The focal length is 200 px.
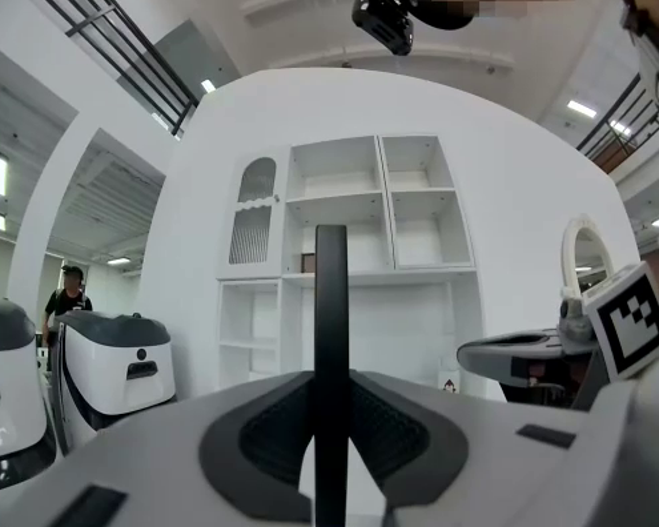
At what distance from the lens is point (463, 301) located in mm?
691

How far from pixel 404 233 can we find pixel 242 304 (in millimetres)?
827

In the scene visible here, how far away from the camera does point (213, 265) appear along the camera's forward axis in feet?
3.56

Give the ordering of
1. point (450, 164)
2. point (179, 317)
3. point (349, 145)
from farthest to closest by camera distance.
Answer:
point (179, 317), point (349, 145), point (450, 164)

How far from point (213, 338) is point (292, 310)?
562mm

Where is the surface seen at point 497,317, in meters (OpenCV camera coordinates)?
(0.756, 0.231, 0.734)

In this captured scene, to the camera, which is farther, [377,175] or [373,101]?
[373,101]

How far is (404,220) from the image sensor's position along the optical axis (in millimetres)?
927

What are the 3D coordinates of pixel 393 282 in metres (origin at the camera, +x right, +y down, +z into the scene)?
(0.269, 0.080, 0.820)

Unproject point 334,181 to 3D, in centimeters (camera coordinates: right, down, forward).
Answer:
(3.0, -44.7, 105.7)

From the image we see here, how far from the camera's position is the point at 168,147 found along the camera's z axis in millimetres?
1488

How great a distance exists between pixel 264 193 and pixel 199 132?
158.6 cm

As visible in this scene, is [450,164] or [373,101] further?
[373,101]

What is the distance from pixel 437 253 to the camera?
2.845ft

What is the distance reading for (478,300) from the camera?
0.58 metres

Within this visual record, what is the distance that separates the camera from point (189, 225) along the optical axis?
1.22 m

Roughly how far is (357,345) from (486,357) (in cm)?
74.8

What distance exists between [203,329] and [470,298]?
131.3cm

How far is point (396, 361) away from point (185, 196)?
177.6 centimetres

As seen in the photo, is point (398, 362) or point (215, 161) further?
point (215, 161)

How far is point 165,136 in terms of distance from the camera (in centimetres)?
143.3

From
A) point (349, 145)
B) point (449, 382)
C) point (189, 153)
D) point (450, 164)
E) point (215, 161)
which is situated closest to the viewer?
point (449, 382)

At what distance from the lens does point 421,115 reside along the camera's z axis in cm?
109.2
